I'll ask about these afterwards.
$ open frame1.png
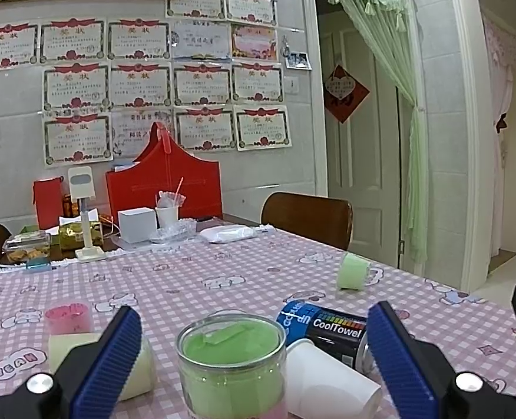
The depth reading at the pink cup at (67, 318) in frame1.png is 0.38 m.
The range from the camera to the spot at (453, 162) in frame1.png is 2.09 m.
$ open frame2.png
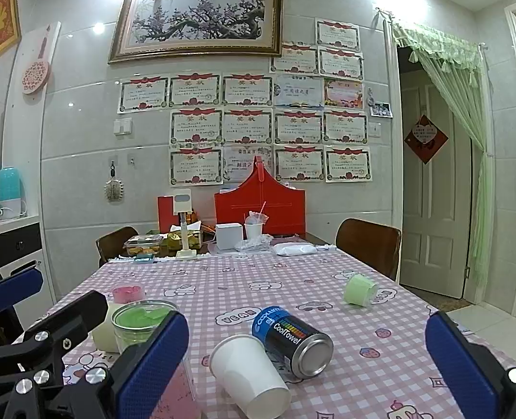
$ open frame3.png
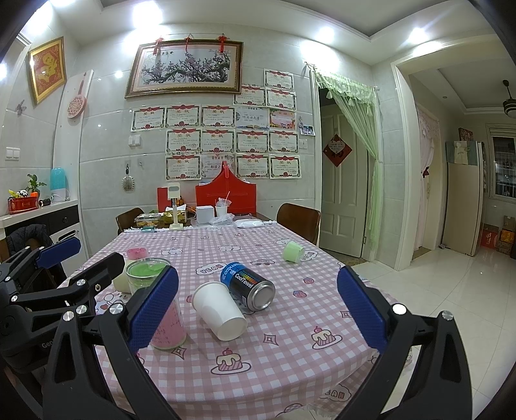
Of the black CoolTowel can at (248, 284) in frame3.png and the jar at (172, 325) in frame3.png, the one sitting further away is the black CoolTowel can.
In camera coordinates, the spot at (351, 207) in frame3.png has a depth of 2.27 m.
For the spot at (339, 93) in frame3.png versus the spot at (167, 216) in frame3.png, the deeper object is the spot at (339, 93) in frame3.png.
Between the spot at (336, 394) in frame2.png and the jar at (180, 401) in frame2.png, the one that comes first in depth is the jar at (180, 401) in frame2.png.
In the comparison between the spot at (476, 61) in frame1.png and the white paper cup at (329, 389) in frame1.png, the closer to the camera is the white paper cup at (329, 389) in frame1.png.
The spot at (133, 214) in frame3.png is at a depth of 1.08 m.
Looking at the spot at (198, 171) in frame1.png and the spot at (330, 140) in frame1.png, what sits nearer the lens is the spot at (198, 171) in frame1.png.
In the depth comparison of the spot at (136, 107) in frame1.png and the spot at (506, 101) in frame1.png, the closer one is the spot at (136, 107) in frame1.png.
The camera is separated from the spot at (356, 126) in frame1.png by 2.49 m.
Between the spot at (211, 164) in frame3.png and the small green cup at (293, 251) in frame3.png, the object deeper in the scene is the spot at (211, 164) in frame3.png.
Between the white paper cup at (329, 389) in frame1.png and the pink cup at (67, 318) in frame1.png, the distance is 0.31 m.
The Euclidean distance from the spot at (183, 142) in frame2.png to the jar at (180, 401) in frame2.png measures 1.38 m.
